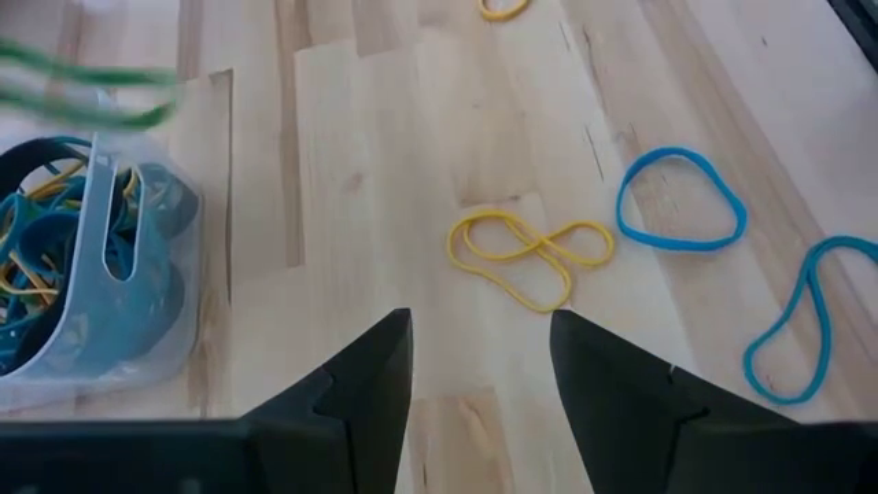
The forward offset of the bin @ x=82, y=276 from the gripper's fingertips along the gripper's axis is 5.8 cm.
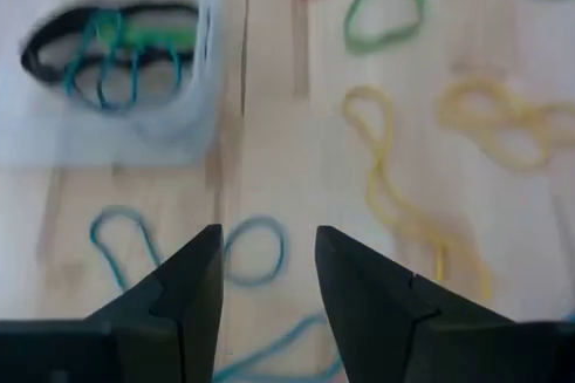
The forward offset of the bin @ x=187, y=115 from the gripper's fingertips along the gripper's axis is 16.0 cm.
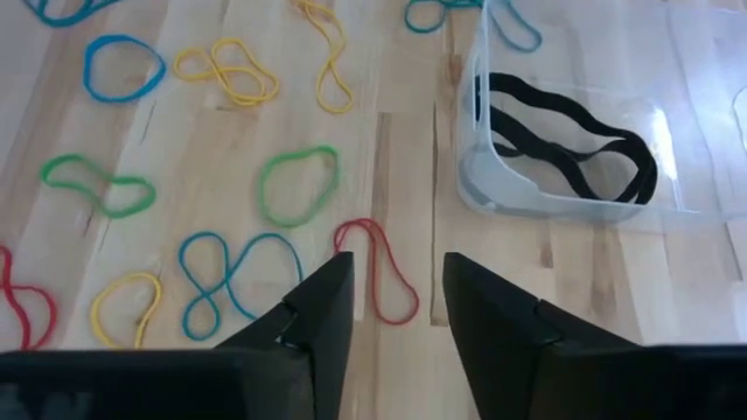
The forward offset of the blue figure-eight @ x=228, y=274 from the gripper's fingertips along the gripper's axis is 11.8 cm.
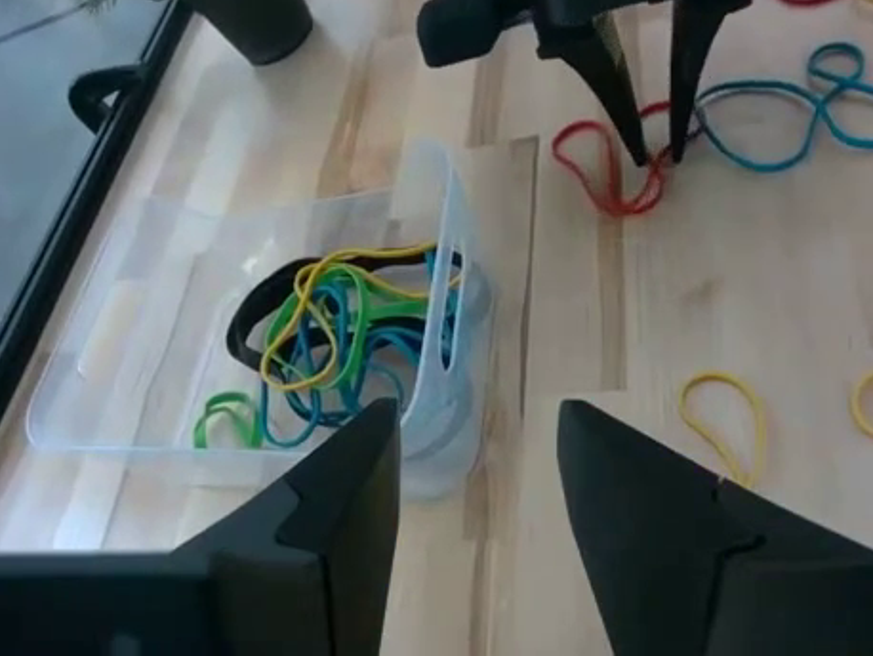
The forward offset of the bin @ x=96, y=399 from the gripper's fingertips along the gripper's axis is 24.9 cm.
